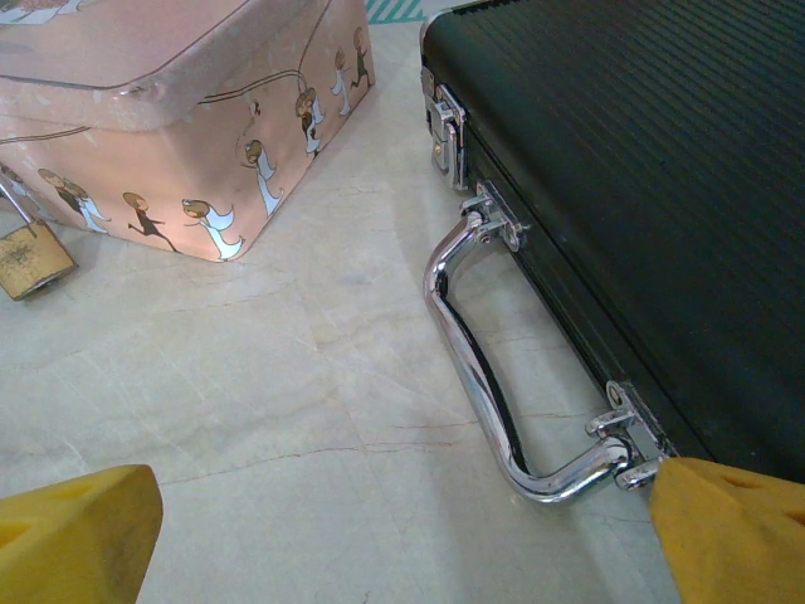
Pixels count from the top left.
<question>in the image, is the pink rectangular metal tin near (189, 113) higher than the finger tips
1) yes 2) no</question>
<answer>1</answer>
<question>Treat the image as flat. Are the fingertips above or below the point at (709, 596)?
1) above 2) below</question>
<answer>1</answer>
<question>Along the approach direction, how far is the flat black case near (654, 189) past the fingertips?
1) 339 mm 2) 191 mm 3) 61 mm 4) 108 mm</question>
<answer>3</answer>
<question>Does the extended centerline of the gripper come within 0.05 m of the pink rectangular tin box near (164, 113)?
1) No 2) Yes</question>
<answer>1</answer>
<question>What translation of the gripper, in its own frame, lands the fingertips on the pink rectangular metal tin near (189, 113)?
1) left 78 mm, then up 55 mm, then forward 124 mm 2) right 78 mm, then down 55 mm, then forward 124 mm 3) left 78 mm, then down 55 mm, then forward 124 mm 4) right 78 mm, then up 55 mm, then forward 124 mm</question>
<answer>1</answer>
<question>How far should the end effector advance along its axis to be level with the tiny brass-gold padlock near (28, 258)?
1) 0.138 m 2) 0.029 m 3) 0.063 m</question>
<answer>1</answer>
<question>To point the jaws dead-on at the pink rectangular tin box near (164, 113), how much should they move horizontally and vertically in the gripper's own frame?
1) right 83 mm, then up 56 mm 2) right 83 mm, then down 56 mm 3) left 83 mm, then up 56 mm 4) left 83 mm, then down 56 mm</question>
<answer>3</answer>
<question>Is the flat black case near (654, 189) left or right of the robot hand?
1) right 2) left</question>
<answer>1</answer>
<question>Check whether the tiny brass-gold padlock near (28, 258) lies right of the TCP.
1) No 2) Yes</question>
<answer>1</answer>
